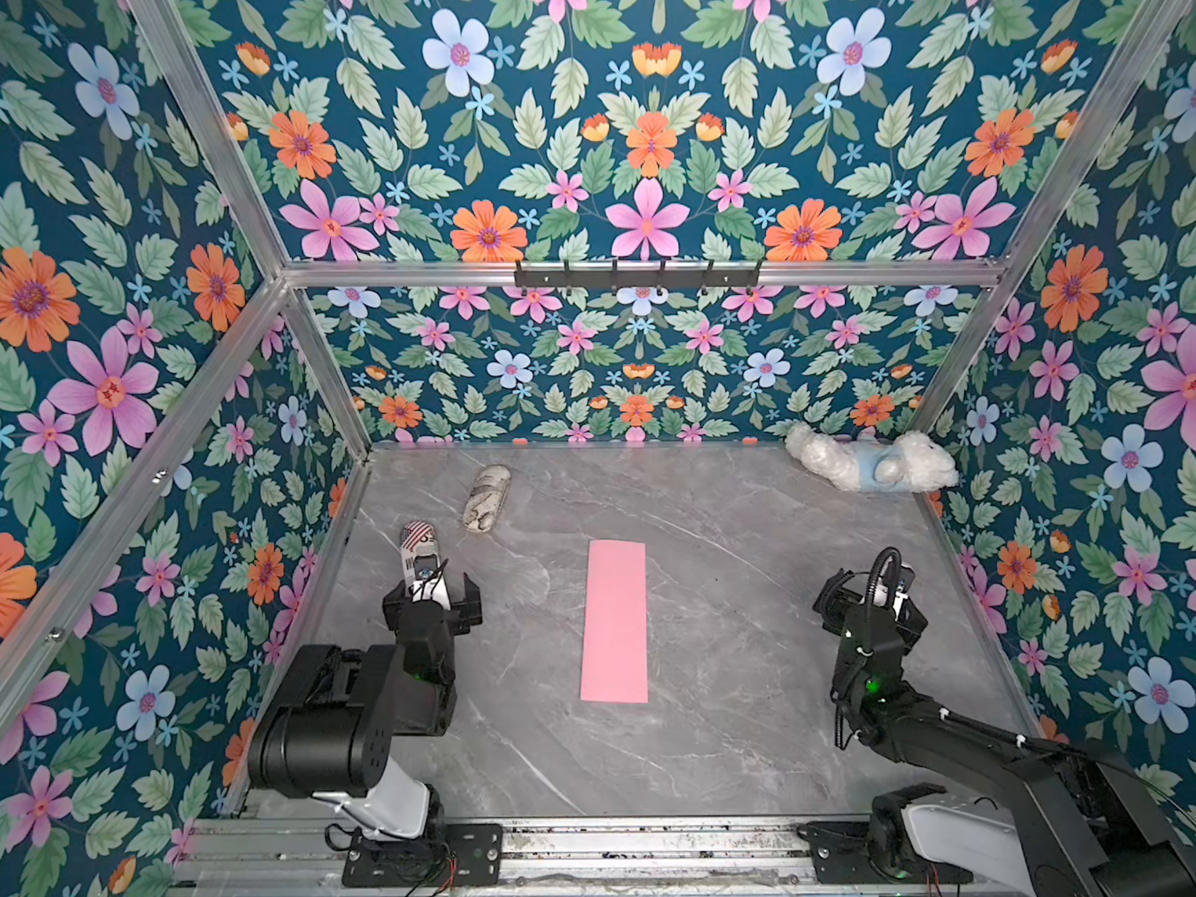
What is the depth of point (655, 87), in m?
0.754
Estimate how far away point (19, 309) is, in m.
0.556
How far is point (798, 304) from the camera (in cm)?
101.3
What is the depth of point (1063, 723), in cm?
86.5
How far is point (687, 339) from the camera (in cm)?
107.0
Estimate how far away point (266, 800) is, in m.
0.801
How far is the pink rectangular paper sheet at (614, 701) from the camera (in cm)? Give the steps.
Real size ≈ 10.7 cm
Edge pixels: (579, 699), (648, 703)
Size in the image = √((648 - 579)² + (703 - 699)²) = 69 px
Focal length ≈ 570 px
Depth = focal length × real size / size in the image = 570 × 10.7 / 69 = 88.4 cm
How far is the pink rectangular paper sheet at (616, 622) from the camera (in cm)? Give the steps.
Real size ≈ 10.8 cm
Edge pixels: (584, 622), (647, 622)
Size in the image = 647 - 584 = 63 px
Depth = focal length × real size / size in the image = 570 × 10.8 / 63 = 97.7 cm
